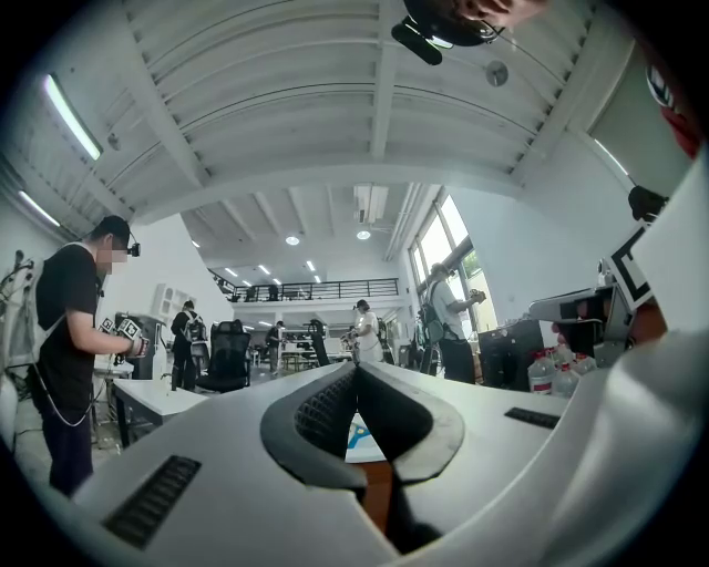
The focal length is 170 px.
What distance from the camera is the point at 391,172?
1508 mm

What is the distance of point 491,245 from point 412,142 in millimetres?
2170

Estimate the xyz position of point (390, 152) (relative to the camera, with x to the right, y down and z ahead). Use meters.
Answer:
(0.380, -1.344, 1.472)

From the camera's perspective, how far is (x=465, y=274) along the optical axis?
361.3 cm

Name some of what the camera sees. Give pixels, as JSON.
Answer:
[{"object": "blue squeegee", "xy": [358, 433]}]

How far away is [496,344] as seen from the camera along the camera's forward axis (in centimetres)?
149.5

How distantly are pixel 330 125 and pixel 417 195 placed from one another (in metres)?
4.394

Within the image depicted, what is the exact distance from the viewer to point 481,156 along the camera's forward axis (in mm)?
1445

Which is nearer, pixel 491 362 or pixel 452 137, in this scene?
pixel 452 137

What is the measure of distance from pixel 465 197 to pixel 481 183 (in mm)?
1599

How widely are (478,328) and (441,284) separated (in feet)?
8.104

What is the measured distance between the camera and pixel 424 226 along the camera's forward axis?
18.517 ft

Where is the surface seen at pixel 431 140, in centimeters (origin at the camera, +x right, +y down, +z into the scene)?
(81.7, -148.9, 136.1)

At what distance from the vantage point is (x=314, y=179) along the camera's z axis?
1.537 meters

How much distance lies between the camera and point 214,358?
1666 millimetres

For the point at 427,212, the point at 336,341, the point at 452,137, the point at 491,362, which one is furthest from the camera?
the point at 427,212

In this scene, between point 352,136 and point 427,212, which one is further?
point 427,212

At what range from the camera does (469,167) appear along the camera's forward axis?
150.2 cm
